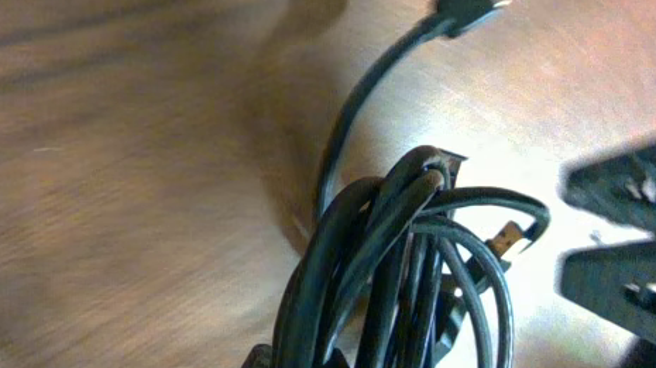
sensor-to-surface at (515,14) distance	24.0 cm
lens-to-surface at (272,72) distance	16.2 cm
viewer distance to the surface at (333,133)	17.7 cm
the surface at (515,14) to the surface at (311,120) straight line	13.7 cm
